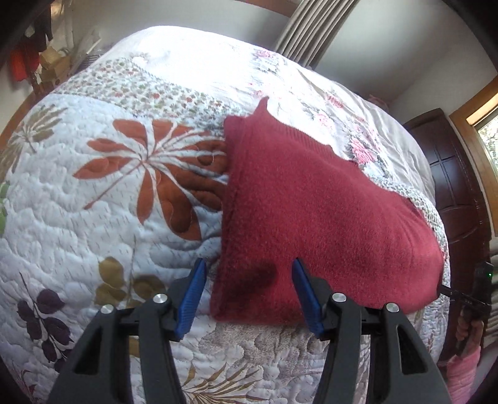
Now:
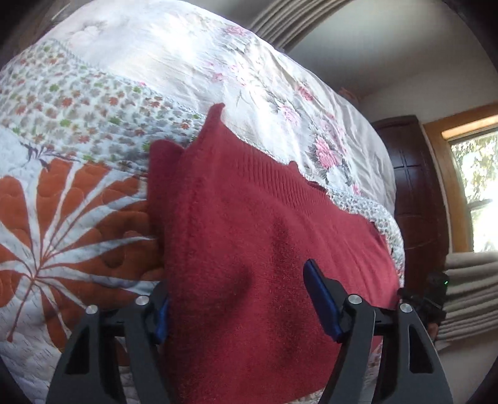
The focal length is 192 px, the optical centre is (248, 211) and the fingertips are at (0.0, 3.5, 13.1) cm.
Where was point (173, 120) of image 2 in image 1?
[233, 114]
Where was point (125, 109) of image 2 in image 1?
[198, 105]
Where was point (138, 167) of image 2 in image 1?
[216, 132]
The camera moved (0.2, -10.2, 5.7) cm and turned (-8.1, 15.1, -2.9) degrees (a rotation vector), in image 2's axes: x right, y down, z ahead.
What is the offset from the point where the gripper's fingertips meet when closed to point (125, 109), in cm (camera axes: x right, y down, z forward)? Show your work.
Match in image 1: (198, 105)
Lens distortion: noticeable, but triangulation still works here
Corrected for the turn = (198, 105) rotated by (8.1, -15.1, 2.9) degrees = (137, 46)
Parallax in y = 46 - 109 = -63 px
Pixels from centre = 46 - 211 = -165 px
Depth = (focal length * move down - pixels from centre * move ahead) / parallax = (192 * (-10.2) - (-165) * 5.7) / (-63) = (-1958.4 - (-940.5)) / (-63) = -1017.9 / (-63) = 16.2 cm
Right of the camera: about -14.1 cm
Down from the camera: about -11.7 cm
From the fingertips = (right, down, depth) - fingertips = (-14.1, -11.7, 16.2) - (0.0, 3.5, 13.1) = (-14.1, -15.2, 3.1) cm
Between the fingers? no
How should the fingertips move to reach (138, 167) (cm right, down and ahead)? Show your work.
Match in image 1: (216, 132)
Lens distortion: noticeable, but triangulation still works here
Corrected for the turn = (216, 132) rotated by (8.1, -15.1, 2.9) degrees = (161, 86)
Parallax in y = 86 - 167 = -81 px
Pixels from centre = 86 - 211 = -125 px
Depth = (focal length * move down - pixels from centre * move ahead) / parallax = (192 * (-10.2) - (-125) * 5.7) / (-81) = (-1958.4 - (-712.5)) / (-81) = -1245.9 / (-81) = 15.4 cm
Right of the camera: about -10.3 cm
Down from the camera: about -4.1 cm
From the fingertips = (right, down, depth) - fingertips = (-10.3, -4.1, 15.4) - (0.0, 3.5, 13.1) = (-10.3, -7.6, 2.3) cm
Between the fingers? no
